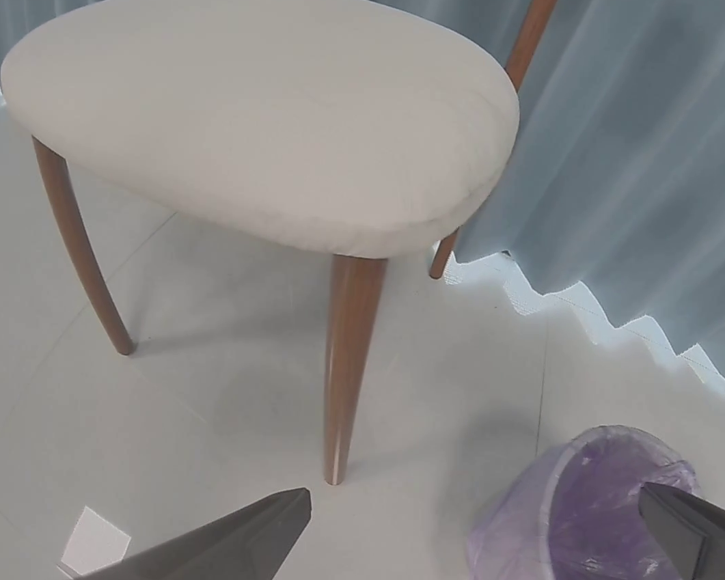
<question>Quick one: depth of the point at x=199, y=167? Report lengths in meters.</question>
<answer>0.133 m</answer>
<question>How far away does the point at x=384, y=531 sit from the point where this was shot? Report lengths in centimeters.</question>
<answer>44.4 cm</answer>
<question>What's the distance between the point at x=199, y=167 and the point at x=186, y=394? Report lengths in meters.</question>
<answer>0.477 m</answer>
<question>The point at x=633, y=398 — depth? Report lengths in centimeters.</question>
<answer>59.3 cm</answer>
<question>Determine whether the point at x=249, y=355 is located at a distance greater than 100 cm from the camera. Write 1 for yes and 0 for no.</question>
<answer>0</answer>
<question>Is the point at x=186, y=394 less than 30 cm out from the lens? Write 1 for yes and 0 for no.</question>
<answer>0</answer>
